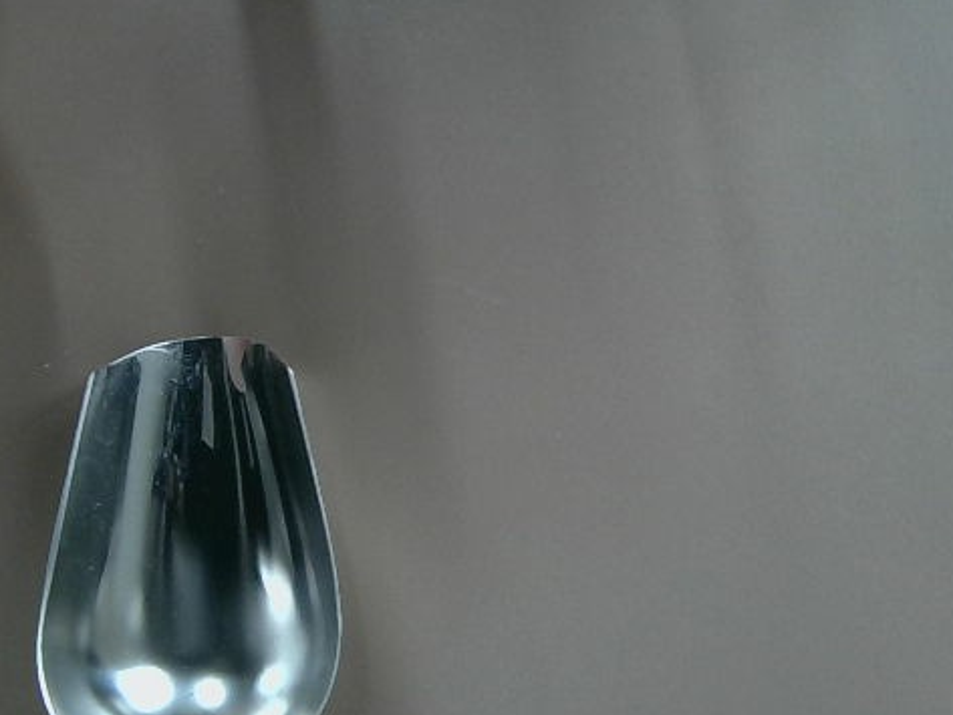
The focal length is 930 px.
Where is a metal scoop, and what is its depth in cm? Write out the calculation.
Position in the image: (188, 583)
Edges: (43, 599), (339, 599)
Apparent span = 339 − 43 = 296 px
Physical span ≈ 9.6 cm
Depth = focal length × physical span / apparent span = 930 × 9.6 / 296 = 30.2 cm
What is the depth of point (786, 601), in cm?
33.2
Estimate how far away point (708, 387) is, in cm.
33.2
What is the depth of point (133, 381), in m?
0.318
